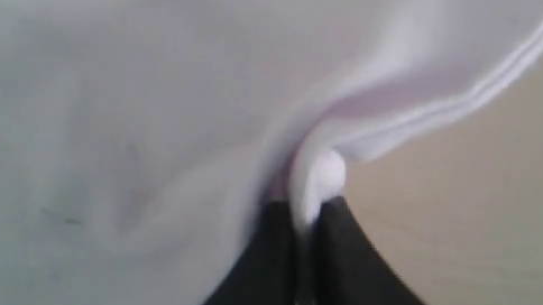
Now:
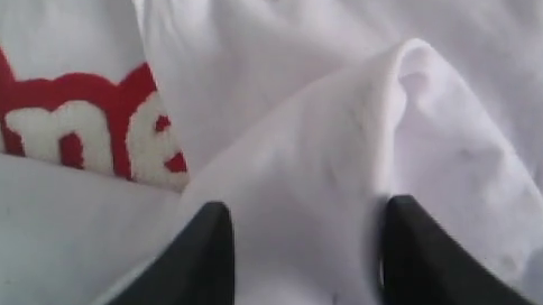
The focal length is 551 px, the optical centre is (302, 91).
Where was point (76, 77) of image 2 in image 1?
out of view
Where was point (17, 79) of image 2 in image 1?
out of view
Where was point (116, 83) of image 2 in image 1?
out of view
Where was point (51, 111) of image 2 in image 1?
out of view
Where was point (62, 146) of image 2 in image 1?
out of view
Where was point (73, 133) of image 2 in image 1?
out of view
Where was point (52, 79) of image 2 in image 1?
out of view
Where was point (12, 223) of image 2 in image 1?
out of view
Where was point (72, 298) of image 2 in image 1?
out of view
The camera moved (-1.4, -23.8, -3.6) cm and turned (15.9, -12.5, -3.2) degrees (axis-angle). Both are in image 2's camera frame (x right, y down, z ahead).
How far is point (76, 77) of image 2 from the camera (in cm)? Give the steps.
In image 1: out of view, so can't triangulate
Depth by eye ≈ 22.2 cm
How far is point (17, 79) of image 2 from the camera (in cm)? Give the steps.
In image 1: out of view, so can't triangulate
Depth by eye ≈ 23.3 cm
